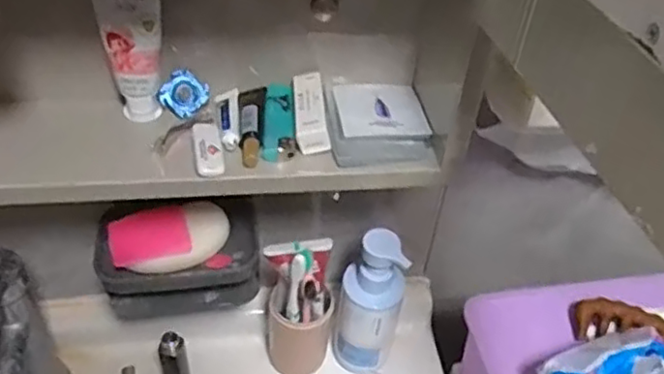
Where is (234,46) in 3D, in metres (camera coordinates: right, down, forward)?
(-0.078, -0.113, 0.530)

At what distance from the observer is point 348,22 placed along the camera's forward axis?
552 millimetres

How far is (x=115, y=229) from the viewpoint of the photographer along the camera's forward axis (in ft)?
1.714

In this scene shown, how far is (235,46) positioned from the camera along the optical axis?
0.530m

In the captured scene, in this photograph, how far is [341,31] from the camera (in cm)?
55.8

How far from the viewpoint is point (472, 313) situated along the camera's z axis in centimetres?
60.6

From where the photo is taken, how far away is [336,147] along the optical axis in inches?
18.09

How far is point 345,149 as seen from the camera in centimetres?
46.4

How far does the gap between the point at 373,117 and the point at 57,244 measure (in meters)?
0.333

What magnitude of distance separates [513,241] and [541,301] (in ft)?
0.347

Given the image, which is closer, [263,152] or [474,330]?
[263,152]

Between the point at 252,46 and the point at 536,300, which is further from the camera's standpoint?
the point at 536,300

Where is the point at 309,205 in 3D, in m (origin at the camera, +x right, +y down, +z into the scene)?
(-0.023, 0.019, 0.675)

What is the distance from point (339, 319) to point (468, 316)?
12.8 cm

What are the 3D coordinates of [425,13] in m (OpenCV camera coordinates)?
(0.069, -0.129, 0.489)

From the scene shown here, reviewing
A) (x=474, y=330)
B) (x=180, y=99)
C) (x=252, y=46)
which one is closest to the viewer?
(x=180, y=99)

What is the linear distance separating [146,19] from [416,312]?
0.431m

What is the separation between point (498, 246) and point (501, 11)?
421mm

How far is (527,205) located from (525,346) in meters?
0.164

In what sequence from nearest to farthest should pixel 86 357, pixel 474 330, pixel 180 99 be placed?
1. pixel 180 99
2. pixel 474 330
3. pixel 86 357

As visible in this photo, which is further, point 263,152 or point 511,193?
point 511,193

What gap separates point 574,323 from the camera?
59.8cm

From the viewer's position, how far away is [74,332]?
26.16 inches
